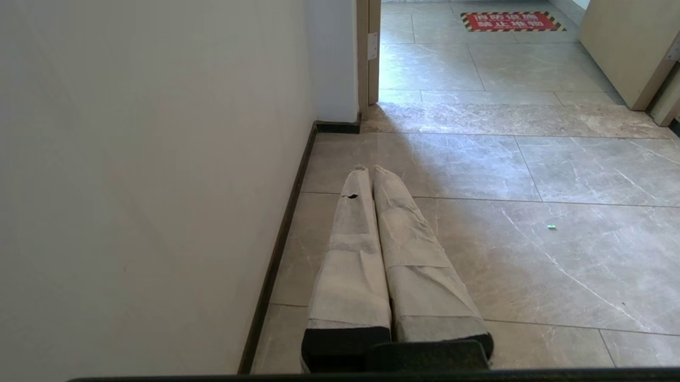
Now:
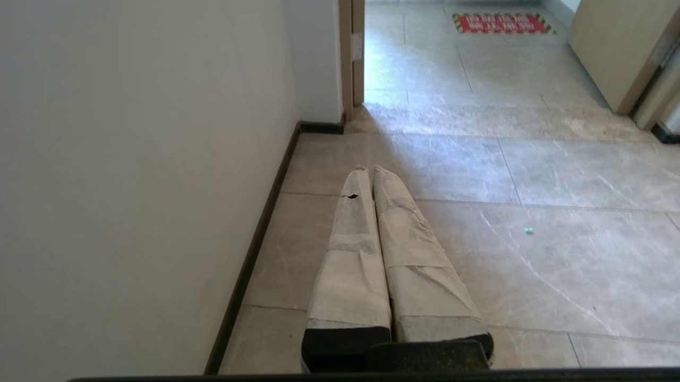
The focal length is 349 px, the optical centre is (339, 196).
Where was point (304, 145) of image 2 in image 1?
[321, 145]
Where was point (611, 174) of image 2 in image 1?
[631, 170]
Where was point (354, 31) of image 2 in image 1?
[370, 30]
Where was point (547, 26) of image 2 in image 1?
[556, 24]
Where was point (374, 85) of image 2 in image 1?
[386, 84]
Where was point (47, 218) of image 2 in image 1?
[109, 215]
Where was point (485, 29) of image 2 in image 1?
[495, 28]
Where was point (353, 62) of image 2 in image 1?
[368, 62]
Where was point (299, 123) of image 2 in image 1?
[316, 123]
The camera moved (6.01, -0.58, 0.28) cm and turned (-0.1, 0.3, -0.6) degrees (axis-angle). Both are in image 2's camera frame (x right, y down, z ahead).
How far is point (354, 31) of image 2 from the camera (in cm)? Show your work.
Match in image 1: (370, 30)
Lens distortion: small
Without the rotation = (370, 30) rotated by (0.1, -0.3, 0.6) degrees = (370, 30)
Shift in x = 370 - 354 = 16 px
Pixels from centre = 370 - 339 = 31 px
Depth = (focal length × move right - pixels from centre × move ahead) / shift = (349 × 6.01 - 31 × 0.28) / 16 = (2097.49 - 8.68) / 16 = 2088.81 / 16 = 130.6 cm
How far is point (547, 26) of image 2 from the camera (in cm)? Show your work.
Match in image 1: (556, 24)
Lens distortion: small
Without the rotation = (556, 24) rotated by (0.1, -0.3, 0.6) degrees = (555, 26)
Shift in x = 555 - 547 = 8 px, too small to triangulate
Depth by eye ≈ 225.3 cm
